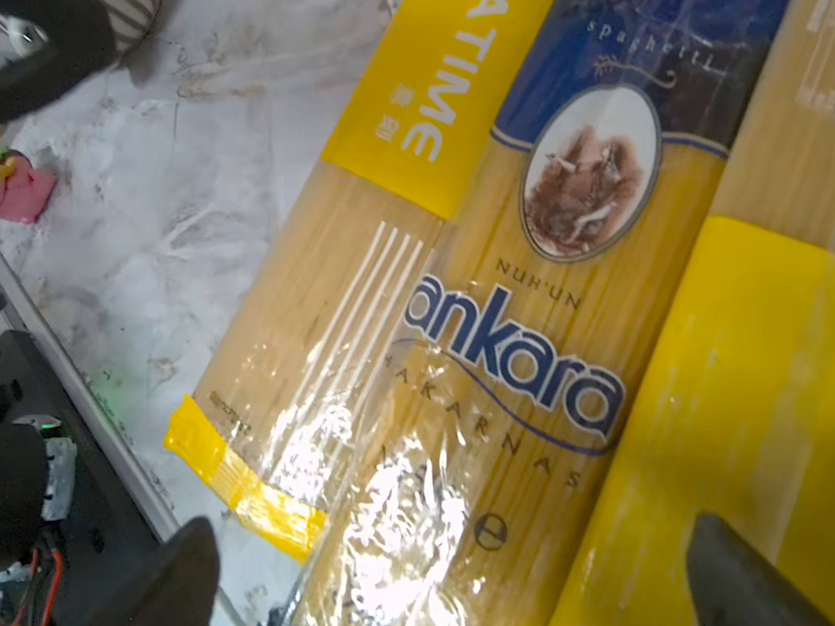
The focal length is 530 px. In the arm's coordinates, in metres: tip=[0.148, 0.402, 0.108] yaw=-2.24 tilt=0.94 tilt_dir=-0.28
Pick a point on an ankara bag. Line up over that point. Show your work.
Ankara bag: pixel (516, 362)
Going straight down, the gripper lands at: (552, 513)
Error right in the image ≈ -0.006 m
Error up in the image ≈ 0.038 m
Image right, in the arm's axes = (cos(yaw), sin(yaw)) = (cos(-2.24), sin(-2.24)) = (-0.620, -0.784)
Image up, in the arm's axes = (-sin(yaw), cos(yaw)) = (0.784, -0.620)
Move = error right × image right + error up × image up = -0.006 × (-0.620, -0.784) + 0.038 × (0.784, -0.620) = (0.034, -0.019) m
New position = tip + move = (0.148, 0.402) + (0.034, -0.019) = (0.182, 0.383) m
Distance to move = √(0.034² + (-0.019)²) = 0.039 m
Lined up before the move (within 0.02 m)? 0.039 ≥ 0.02, so no
